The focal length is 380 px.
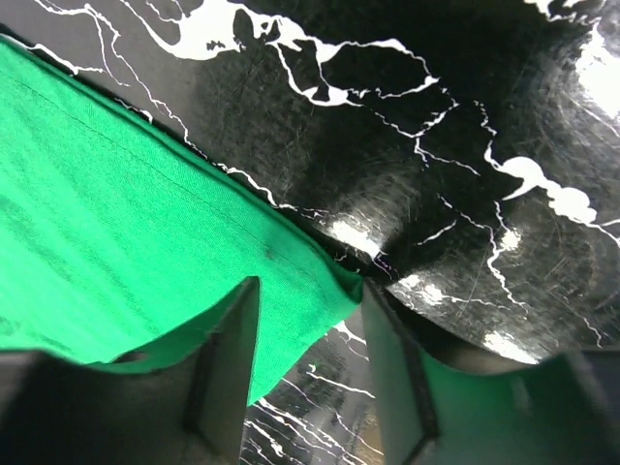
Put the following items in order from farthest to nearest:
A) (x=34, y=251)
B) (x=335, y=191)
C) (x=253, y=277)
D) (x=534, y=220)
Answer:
(x=34, y=251) → (x=253, y=277) → (x=335, y=191) → (x=534, y=220)

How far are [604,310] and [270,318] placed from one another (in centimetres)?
13.3

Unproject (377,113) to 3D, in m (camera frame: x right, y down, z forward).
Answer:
(0.018, -0.035, 0.107)

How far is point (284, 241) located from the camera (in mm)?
149

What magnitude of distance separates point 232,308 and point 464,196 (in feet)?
0.25

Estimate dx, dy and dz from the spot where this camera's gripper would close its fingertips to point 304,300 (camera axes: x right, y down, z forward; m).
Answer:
(-0.002, 0.009, 0.019)

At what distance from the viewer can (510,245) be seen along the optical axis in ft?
0.38

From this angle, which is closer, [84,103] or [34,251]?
[84,103]

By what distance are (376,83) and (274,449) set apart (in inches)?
11.88

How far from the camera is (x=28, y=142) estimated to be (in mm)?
175

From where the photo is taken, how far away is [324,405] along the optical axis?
8.97 inches

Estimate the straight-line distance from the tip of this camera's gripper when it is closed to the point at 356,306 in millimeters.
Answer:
24

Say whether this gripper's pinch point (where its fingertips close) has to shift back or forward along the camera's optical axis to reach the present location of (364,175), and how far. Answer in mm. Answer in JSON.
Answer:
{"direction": "back", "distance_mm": 28}

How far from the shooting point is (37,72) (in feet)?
0.47

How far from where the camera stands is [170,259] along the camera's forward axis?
0.622 ft

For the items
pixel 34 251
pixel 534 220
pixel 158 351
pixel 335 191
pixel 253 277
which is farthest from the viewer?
pixel 34 251

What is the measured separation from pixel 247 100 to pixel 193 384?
0.09 meters

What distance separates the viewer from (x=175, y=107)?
13.3 centimetres

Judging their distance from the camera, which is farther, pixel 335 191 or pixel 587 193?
pixel 335 191

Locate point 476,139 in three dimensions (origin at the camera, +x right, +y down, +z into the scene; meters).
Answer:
(0.044, -0.026, 0.101)

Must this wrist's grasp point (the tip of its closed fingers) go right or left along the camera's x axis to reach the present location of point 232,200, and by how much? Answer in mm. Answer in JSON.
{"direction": "left", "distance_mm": 30}

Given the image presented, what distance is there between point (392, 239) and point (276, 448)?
0.25 metres

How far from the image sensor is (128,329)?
262 mm

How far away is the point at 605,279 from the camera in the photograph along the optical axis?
0.11 m

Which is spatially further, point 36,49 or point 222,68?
point 36,49

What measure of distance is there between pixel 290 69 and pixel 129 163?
0.284 ft

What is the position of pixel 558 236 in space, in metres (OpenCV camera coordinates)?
(0.071, 0.000, 0.109)
